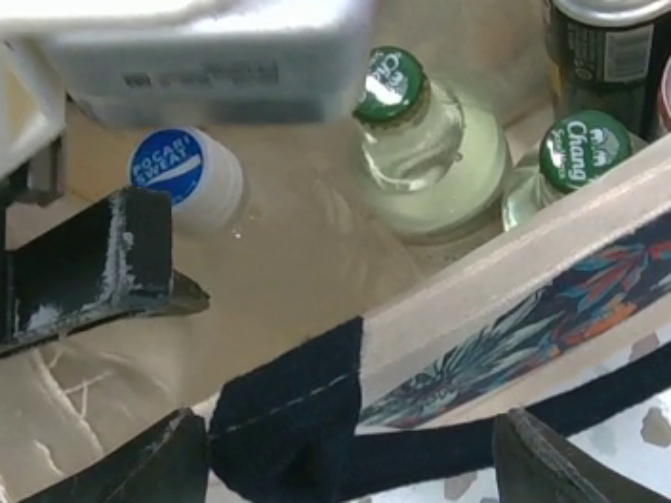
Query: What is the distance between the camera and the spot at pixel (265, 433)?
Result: Somewhere near 14.6 centimeters.
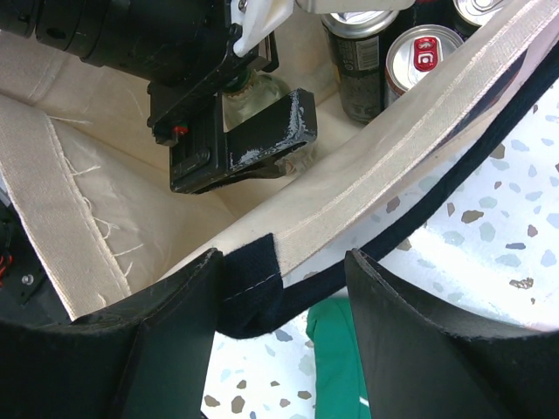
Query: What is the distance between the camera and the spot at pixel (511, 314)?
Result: Somewhere near 30.8 centimeters.
